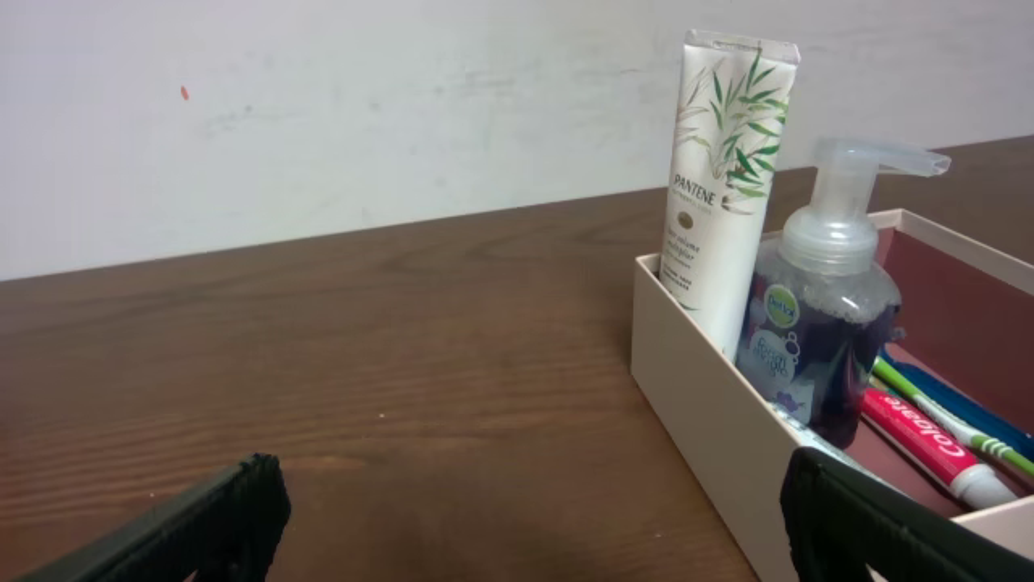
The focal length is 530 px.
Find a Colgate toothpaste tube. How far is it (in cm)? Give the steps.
Position in the image: (916, 437)
Opposite edges: (920, 468), (949, 433)
Span in the image = sqrt((949 - 920)**2 + (468 - 433)**2) = 45 px
Actual span ~ 2.3 cm
Distance = focal length * actual span / span in the image = 530 * 2.3 / 45 = 27.1 cm
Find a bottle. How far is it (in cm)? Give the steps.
Position in the image: (824, 304)
Opposite edges: (785, 407), (875, 144)
Span in the image = sqrt((875 - 785)**2 + (407 - 144)**2) = 278 px
Actual span ~ 14.2 cm
Distance = focal length * actual span / span in the image = 530 * 14.2 / 278 = 27.1 cm
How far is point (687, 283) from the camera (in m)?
0.278
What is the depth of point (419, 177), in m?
0.587
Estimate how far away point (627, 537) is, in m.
0.263
